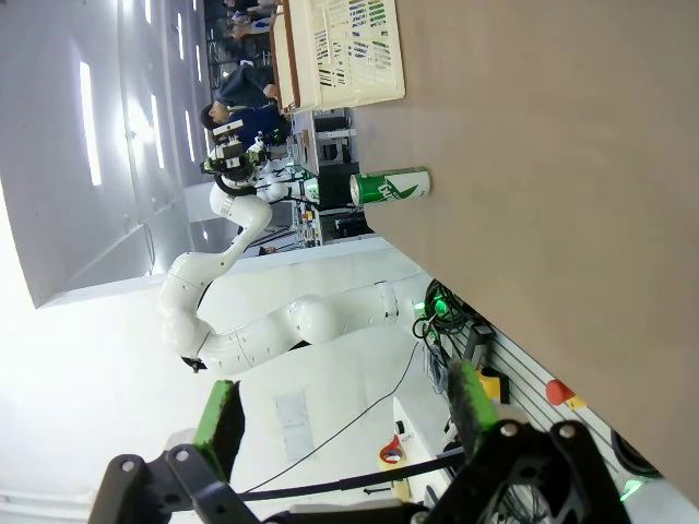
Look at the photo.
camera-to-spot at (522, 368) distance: 701 millimetres
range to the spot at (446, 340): 1006 millimetres
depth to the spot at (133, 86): 3502 millimetres
